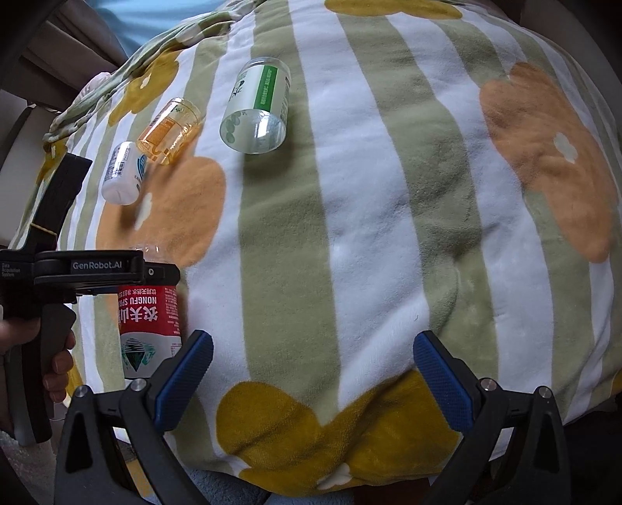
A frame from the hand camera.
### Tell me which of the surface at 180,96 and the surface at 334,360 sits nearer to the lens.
the surface at 334,360

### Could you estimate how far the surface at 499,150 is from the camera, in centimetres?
16.8 cm

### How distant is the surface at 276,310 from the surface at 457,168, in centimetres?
20.3 cm

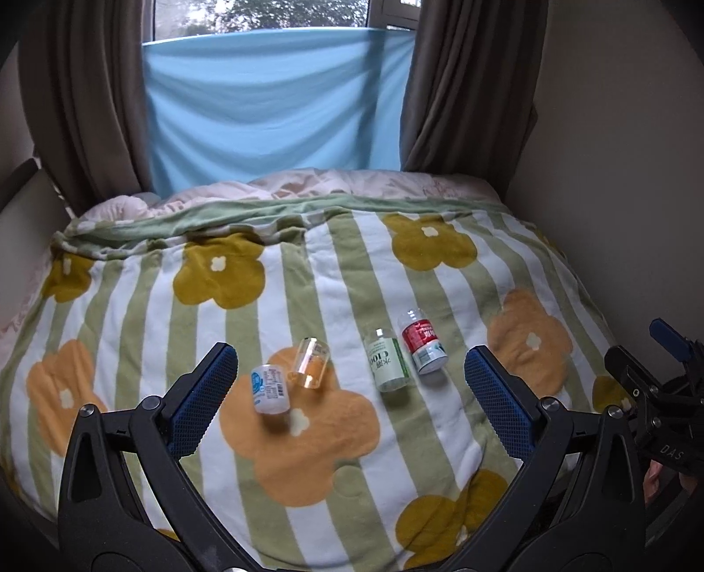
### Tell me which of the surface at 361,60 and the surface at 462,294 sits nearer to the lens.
the surface at 462,294

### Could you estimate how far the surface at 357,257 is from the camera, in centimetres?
65.6 cm

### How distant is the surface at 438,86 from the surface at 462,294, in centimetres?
73.8 cm

